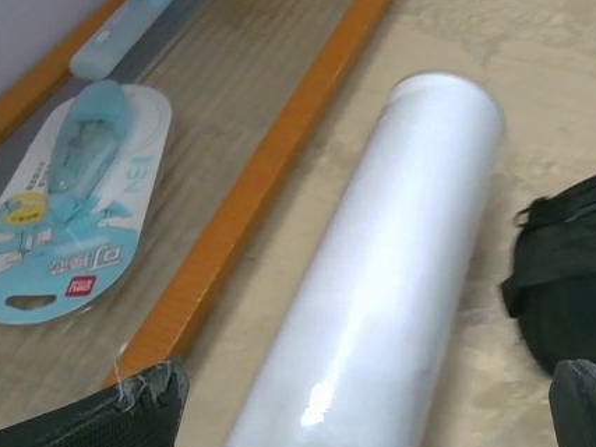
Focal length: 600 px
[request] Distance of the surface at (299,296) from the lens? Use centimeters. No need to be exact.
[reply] 24 cm
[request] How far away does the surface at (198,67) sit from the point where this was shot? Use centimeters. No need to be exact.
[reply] 42 cm
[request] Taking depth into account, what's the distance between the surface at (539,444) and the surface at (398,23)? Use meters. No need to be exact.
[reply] 0.32 m
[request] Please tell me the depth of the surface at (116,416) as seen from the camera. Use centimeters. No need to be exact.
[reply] 12 cm
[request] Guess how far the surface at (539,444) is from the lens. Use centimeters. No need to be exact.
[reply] 23 cm
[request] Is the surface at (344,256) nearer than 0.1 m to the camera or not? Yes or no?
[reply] no
